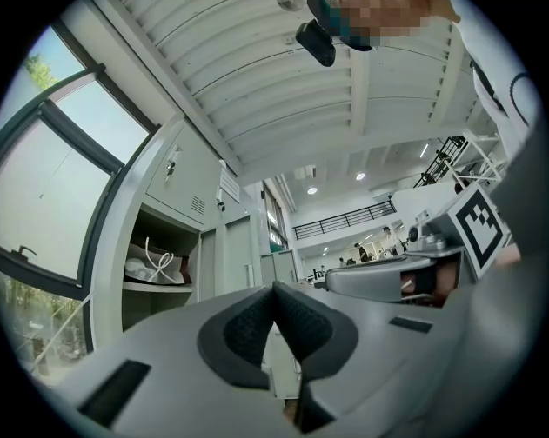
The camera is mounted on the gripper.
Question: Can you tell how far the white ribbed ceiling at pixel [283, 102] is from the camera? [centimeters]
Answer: Maybe 122.4 cm.

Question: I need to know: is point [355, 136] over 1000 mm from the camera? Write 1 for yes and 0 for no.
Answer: 1

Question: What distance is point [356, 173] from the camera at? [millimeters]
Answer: Maybe 5798 mm.

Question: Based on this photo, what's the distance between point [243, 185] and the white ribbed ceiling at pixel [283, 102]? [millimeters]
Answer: I'd say 1326 mm.

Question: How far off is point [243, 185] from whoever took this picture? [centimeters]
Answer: Maybe 206.8 cm.

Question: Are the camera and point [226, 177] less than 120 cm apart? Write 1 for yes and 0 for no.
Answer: 1

